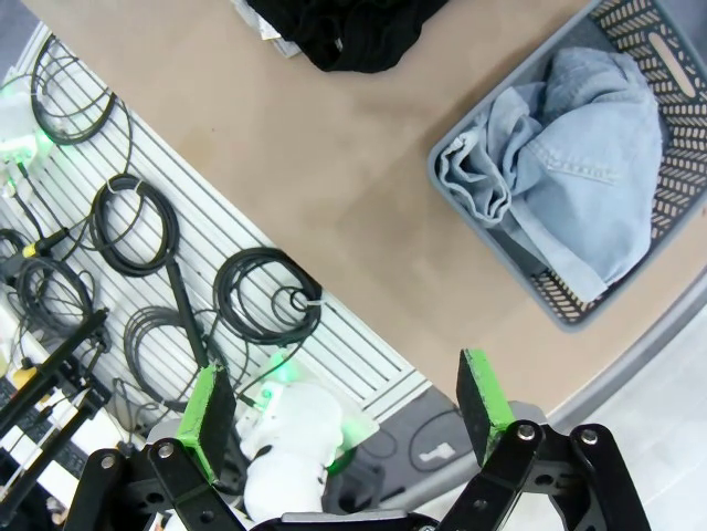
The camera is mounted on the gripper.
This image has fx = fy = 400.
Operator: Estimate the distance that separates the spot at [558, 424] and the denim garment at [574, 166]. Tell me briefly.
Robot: Looks like 1.617 m.
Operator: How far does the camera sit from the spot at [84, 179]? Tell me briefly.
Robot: Depth: 0.604 m.
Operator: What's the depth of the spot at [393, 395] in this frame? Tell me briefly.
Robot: Approximately 0.698 m.
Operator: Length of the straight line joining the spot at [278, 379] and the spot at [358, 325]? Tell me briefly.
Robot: The distance is about 0.179 m.
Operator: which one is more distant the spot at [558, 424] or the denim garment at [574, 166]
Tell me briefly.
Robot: The spot at [558, 424], I'd say.
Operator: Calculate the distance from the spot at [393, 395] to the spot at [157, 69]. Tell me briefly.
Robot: 0.631 m or so.
